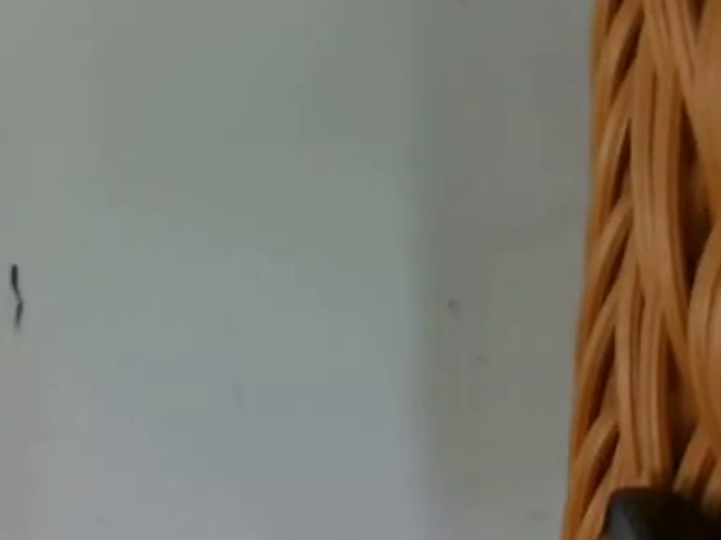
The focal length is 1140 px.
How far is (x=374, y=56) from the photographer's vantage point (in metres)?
0.267

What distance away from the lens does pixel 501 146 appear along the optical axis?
289 mm

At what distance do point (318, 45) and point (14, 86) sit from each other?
0.069 meters

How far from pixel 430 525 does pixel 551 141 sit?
0.104 m

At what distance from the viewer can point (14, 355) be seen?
0.239 metres

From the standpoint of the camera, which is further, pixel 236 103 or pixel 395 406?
pixel 395 406

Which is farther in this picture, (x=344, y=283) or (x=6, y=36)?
(x=344, y=283)

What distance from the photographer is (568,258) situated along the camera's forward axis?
0.305m

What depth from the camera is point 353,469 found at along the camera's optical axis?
11.24 inches

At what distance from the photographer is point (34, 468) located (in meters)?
0.245

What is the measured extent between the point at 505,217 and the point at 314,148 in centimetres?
5.8

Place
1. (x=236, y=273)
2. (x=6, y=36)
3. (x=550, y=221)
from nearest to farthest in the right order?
1. (x=6, y=36)
2. (x=236, y=273)
3. (x=550, y=221)

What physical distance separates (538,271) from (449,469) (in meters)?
0.056

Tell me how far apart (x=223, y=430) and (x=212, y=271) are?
0.038 metres

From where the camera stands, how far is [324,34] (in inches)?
10.22

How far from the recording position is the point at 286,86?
259 millimetres

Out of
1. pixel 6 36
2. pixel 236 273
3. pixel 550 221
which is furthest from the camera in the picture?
pixel 550 221

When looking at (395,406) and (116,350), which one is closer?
(116,350)

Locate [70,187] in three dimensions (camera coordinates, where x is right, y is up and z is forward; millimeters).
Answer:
(-62, 17, 239)

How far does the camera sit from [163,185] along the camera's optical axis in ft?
0.820

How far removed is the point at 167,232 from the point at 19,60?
0.049 m

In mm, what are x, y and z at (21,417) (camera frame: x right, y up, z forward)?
(-73, -32, 242)

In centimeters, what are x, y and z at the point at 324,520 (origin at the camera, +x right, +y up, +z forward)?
(-0.9, -6.2, 28.3)
